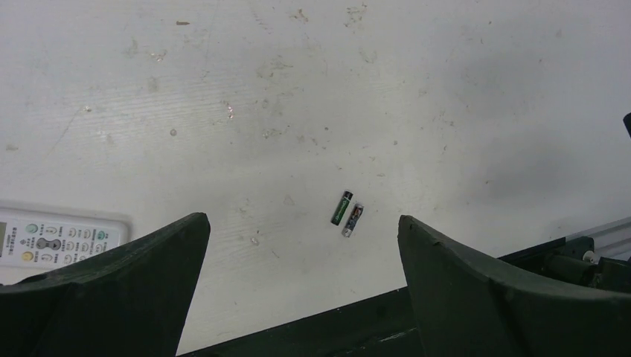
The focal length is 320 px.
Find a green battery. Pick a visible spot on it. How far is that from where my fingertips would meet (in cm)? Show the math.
Where the fingertips would meet: pixel (302, 219), depth ≈ 14.9 cm
Green battery: pixel (347, 196), depth ≈ 38.9 cm
Ahead = object depth - fingertip depth = 38.9 - 14.9 = 24.0 cm
Right of the fingertips ≈ 4.5 cm
Down from the fingertips ≈ 0.0 cm
Straight-line distance = √(ahead² + right² + down²) = √(24.0² + 4.5² + 0.0²) = 24.4 cm
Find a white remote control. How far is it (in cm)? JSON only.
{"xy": [49, 241], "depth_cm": 28.5}
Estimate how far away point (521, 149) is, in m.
0.476
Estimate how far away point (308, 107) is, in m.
0.370
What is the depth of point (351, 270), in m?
0.406
